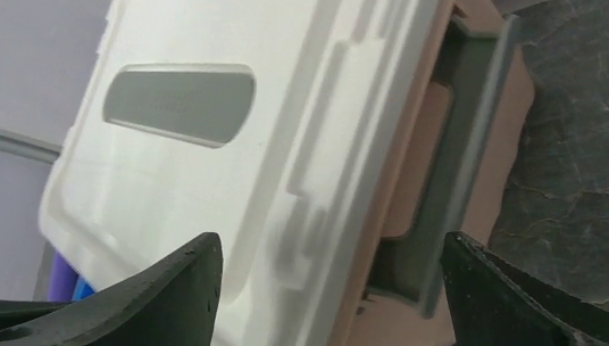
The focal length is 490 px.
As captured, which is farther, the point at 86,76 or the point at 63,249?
the point at 86,76

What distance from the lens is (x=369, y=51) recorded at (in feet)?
0.534

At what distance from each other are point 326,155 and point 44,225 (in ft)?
0.893

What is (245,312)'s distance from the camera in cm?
16.8

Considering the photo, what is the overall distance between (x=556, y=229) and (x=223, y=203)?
177 millimetres

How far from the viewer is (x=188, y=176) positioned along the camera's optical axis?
0.219 m

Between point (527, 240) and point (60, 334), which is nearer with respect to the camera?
point (60, 334)

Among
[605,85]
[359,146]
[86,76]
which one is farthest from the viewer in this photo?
[86,76]

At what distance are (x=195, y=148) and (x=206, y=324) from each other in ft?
0.349

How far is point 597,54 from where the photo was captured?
0.262m

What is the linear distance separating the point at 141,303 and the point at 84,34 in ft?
1.530

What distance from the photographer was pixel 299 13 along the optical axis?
0.628 feet

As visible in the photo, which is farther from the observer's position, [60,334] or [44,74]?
[44,74]

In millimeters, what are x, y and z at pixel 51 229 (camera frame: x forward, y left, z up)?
(341, 170, -38)

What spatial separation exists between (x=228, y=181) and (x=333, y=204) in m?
0.055

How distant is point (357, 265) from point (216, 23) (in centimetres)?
14.5

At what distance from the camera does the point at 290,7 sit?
0.198 meters

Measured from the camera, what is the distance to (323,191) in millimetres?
159

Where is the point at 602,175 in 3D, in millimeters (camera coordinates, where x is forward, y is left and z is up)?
(243, -154, -1)

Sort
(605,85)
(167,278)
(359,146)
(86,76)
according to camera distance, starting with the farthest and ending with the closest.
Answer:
(86,76) → (605,85) → (359,146) → (167,278)

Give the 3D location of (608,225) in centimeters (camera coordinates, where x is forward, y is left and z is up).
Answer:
(23.5, -15.3, -2.7)

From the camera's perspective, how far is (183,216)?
214mm

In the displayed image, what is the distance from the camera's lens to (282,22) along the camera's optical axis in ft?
0.652
